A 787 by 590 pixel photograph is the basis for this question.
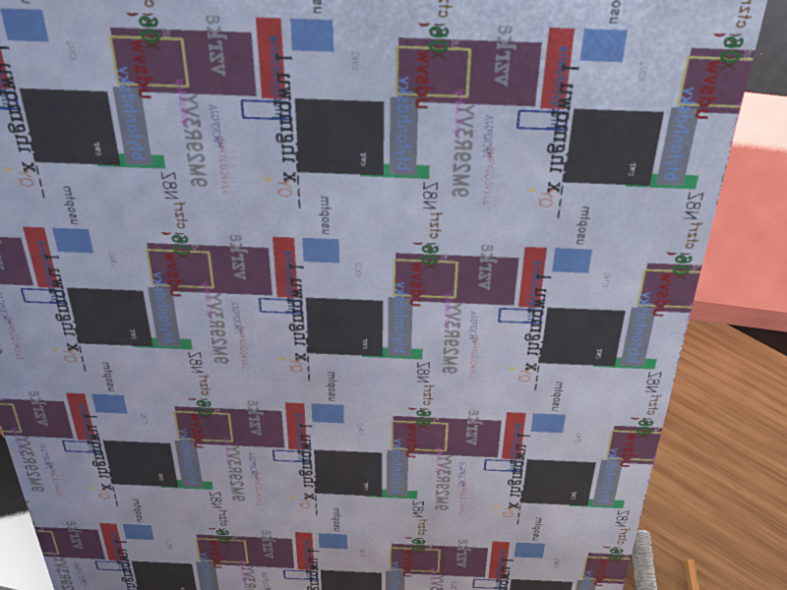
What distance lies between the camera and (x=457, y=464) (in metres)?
0.379

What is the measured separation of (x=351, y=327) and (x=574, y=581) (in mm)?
137

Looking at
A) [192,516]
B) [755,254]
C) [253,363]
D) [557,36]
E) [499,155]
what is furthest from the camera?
[755,254]

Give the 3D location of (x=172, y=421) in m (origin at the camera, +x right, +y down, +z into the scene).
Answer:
(-0.065, 0.037, 0.372)

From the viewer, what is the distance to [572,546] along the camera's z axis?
0.406 metres

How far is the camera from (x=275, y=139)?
0.297m

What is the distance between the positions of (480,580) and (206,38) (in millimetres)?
220

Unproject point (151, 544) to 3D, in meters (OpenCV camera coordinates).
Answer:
(-0.080, 0.082, 0.417)

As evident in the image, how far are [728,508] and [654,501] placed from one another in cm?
2.9

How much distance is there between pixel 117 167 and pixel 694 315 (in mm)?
334

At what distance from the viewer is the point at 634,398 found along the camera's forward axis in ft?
1.164

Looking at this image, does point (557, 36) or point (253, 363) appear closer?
point (557, 36)

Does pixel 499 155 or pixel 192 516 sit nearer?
pixel 499 155

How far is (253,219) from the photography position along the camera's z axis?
1.034 ft

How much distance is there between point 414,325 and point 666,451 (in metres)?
0.214

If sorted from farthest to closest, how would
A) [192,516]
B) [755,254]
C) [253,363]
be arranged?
[755,254], [192,516], [253,363]

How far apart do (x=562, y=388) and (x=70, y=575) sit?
190 millimetres

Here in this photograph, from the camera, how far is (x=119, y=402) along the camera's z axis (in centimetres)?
36.7

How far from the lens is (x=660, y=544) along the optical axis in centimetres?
48.3

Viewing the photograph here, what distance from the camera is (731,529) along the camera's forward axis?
48.9 centimetres

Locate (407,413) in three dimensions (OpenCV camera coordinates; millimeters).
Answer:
(4, 34, 364)

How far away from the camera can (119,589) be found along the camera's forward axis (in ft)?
1.432

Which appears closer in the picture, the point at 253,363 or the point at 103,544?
the point at 253,363
